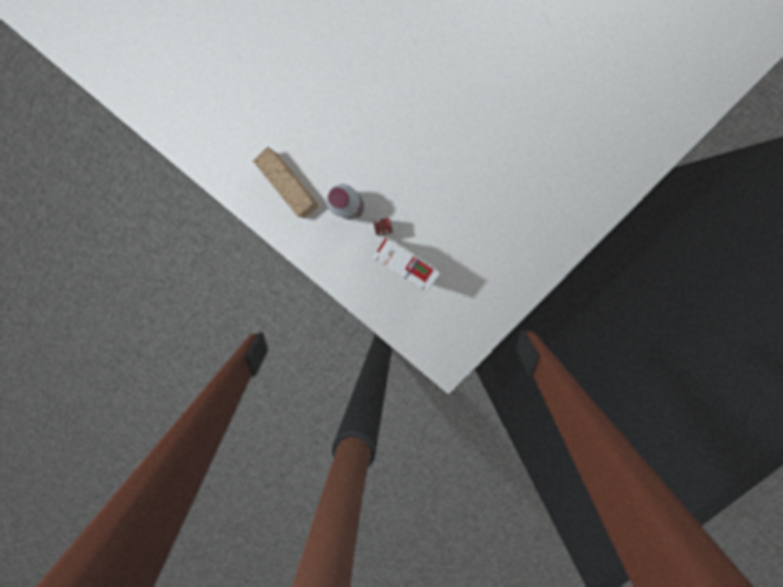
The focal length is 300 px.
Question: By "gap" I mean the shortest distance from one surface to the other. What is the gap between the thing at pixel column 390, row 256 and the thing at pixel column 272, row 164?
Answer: 13.8 cm.

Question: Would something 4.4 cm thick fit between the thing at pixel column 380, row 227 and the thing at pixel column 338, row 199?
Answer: Nope.

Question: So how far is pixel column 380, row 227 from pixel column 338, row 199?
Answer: 7.9 cm.

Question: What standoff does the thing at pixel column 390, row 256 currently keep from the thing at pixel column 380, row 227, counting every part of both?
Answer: 0.9 cm.

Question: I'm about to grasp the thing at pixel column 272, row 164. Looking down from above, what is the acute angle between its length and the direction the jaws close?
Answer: 52 degrees.

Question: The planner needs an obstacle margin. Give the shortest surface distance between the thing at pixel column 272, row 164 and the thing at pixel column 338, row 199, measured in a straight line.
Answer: 3.1 cm.

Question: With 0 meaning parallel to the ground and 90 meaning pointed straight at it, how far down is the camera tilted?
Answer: 80 degrees.

